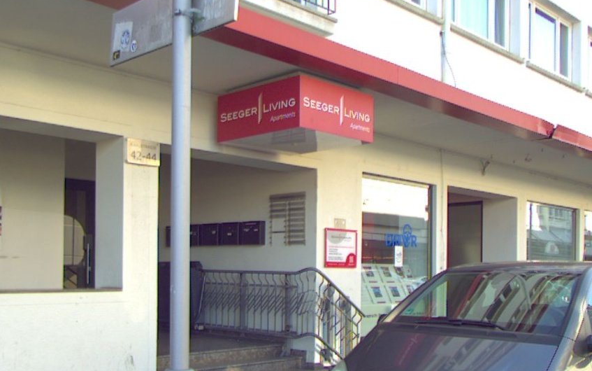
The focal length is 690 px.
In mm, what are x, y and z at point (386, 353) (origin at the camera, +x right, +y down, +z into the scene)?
(646, 1161, 5006)

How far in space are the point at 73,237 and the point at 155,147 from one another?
2307 mm

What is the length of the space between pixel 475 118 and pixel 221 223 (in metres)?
3.75

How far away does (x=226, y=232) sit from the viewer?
396 inches

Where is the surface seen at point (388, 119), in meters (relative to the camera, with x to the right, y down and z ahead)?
(1.21, -0.83, 9.66)

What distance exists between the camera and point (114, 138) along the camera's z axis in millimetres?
7038

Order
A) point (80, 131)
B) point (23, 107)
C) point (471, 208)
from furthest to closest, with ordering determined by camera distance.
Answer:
1. point (471, 208)
2. point (80, 131)
3. point (23, 107)

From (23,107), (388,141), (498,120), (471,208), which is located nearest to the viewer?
(23,107)

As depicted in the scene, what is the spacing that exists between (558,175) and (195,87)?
44.2 feet

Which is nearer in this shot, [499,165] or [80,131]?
[80,131]

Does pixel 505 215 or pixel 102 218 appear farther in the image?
pixel 505 215

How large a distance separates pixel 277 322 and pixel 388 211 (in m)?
7.02

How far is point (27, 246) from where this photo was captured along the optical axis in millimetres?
8036

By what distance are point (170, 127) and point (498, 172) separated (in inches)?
298

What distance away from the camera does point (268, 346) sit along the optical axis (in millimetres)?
8960

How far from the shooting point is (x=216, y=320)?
10.1 m

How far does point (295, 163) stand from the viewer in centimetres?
912

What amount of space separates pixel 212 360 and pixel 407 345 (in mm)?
3696

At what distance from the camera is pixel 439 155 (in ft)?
38.0

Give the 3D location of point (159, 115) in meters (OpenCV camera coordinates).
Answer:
(-1.44, -0.70, 7.29)

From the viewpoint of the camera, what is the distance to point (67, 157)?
34.2 ft

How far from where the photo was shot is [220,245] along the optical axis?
10342 millimetres

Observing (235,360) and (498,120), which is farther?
(498,120)
